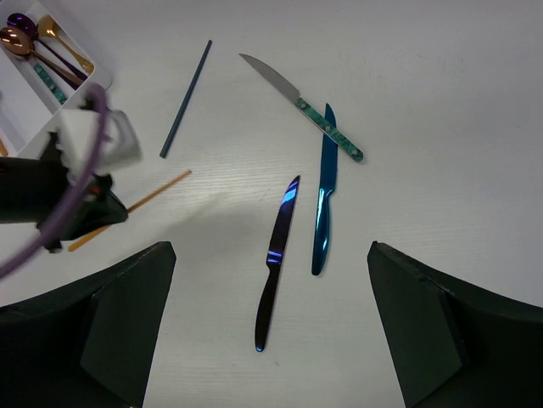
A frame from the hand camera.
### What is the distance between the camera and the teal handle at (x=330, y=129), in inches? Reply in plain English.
The z-distance from the camera to the teal handle at (x=330, y=129) is 16.1 inches.

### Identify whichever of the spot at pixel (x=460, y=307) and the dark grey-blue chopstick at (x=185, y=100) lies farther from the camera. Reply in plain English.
For the spot at pixel (x=460, y=307) versus the dark grey-blue chopstick at (x=185, y=100), the deeper object is the dark grey-blue chopstick at (x=185, y=100).

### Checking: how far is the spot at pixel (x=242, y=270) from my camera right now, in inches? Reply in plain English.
The range from the camera to the spot at pixel (x=242, y=270) is 16.4 inches.

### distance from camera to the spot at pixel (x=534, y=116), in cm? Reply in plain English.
Seen from the camera, the spot at pixel (x=534, y=116) lies at a depth of 36.2 centimeters.

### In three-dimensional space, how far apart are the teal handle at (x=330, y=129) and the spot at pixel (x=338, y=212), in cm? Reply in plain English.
The teal handle at (x=330, y=129) and the spot at pixel (x=338, y=212) sit about 10.1 centimeters from each other.

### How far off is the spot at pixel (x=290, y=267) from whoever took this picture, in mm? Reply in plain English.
In camera coordinates, the spot at pixel (x=290, y=267) has a depth of 401 millimeters.

